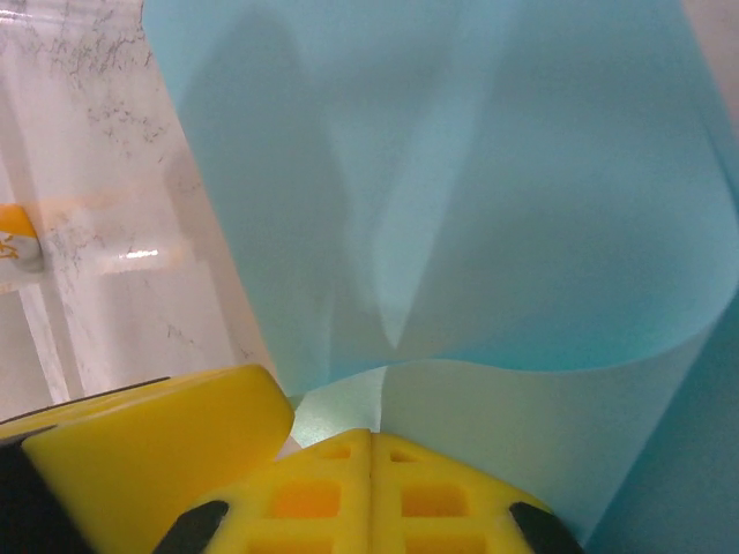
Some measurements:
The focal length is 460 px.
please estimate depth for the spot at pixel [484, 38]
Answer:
5.6 centimeters
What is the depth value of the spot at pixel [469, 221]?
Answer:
6.4 centimeters
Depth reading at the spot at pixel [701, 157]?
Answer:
4.4 centimeters
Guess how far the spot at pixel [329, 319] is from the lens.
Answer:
9.4 centimeters
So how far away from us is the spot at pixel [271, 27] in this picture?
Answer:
8.5 centimeters
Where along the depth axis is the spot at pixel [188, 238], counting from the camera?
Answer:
13.6 centimeters
